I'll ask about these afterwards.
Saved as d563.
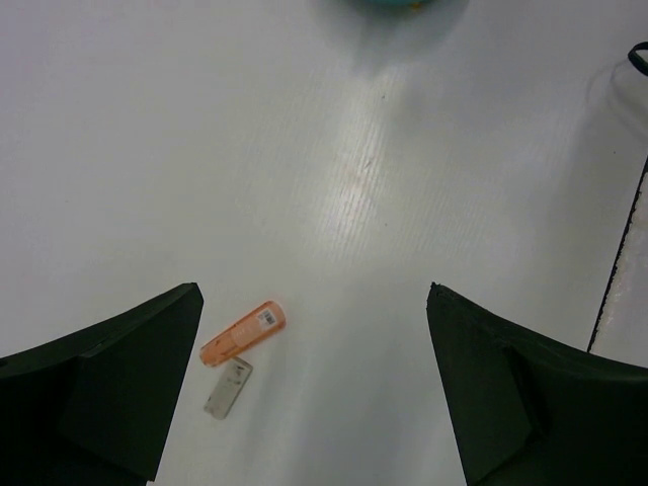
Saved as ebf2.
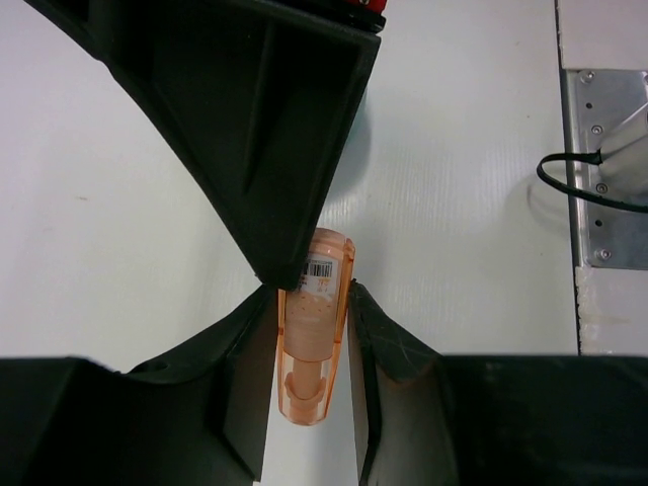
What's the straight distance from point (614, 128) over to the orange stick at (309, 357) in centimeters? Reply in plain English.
The distance separating point (614, 128) and the orange stick at (309, 357) is roughly 39.7 centimetres.
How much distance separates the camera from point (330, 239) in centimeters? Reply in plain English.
From the viewpoint of this photo, point (330, 239) is 13.6 centimetres away.
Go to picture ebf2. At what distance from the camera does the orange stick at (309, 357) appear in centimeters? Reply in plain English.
Judging by eye, the orange stick at (309, 357) is 14.7 centimetres from the camera.
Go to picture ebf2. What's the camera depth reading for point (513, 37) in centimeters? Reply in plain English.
The camera depth at point (513, 37) is 41.7 centimetres.
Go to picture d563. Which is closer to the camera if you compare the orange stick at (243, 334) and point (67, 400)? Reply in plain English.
Of the orange stick at (243, 334) and point (67, 400), the lower depth value goes to point (67, 400).
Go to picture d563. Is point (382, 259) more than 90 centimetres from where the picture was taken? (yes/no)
No.
